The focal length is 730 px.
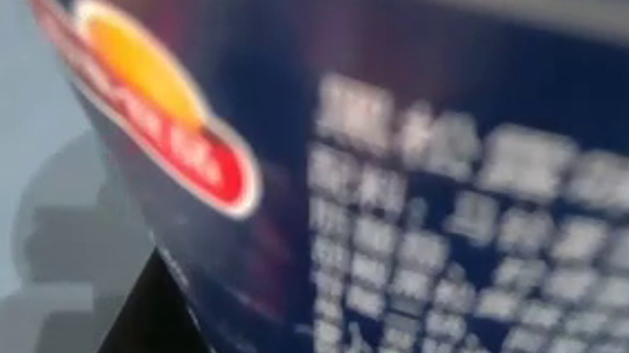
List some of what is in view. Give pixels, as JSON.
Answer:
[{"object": "held can", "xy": [518, 185]}]

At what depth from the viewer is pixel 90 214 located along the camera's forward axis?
233 mm

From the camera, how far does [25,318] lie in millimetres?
218

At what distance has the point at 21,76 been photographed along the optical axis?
0.814ft

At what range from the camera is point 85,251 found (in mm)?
228

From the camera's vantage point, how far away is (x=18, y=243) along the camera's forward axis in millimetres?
227

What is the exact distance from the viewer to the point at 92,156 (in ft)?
0.787
